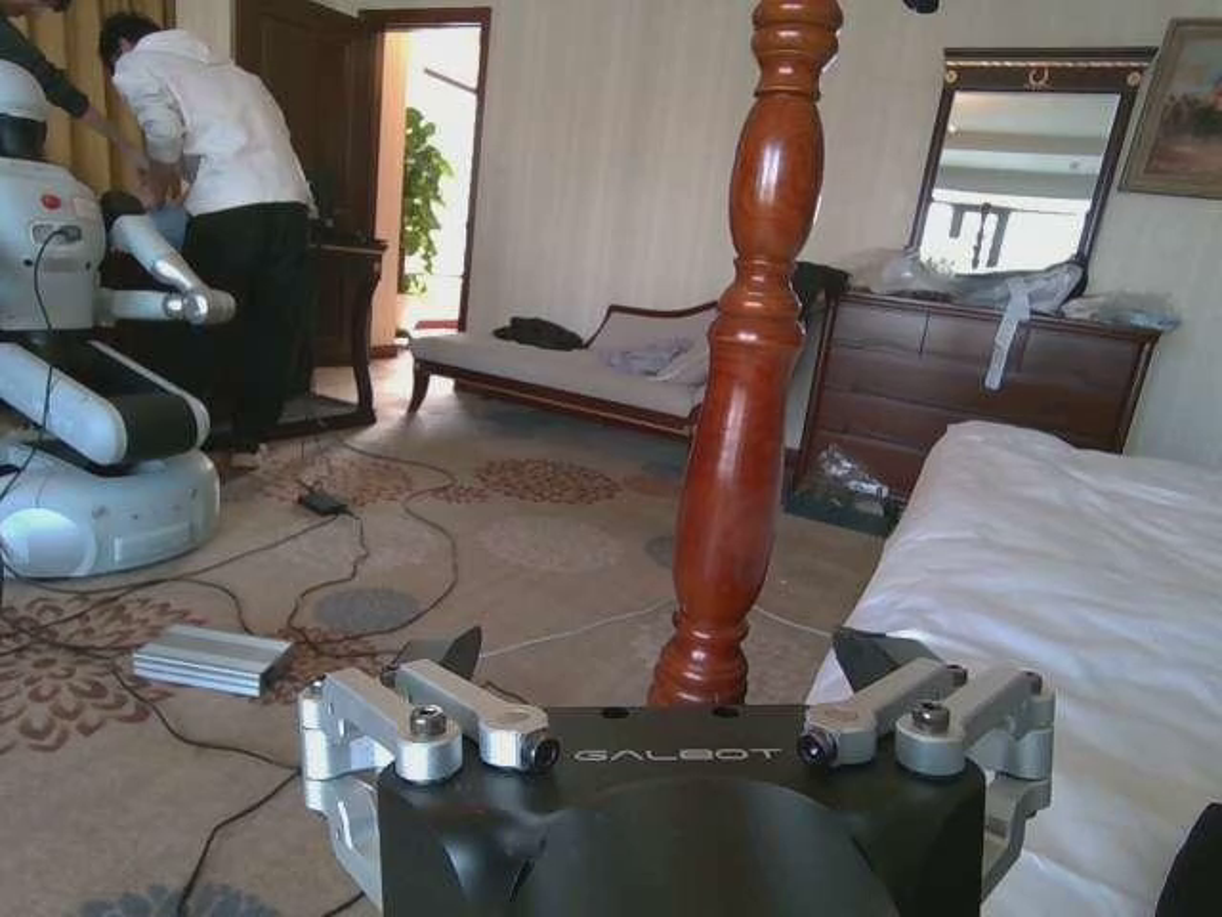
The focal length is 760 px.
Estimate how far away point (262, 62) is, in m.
3.935
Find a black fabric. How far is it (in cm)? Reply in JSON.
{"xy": [537, 333], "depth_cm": 396.4}
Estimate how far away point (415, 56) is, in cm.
483.3
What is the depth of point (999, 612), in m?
0.634
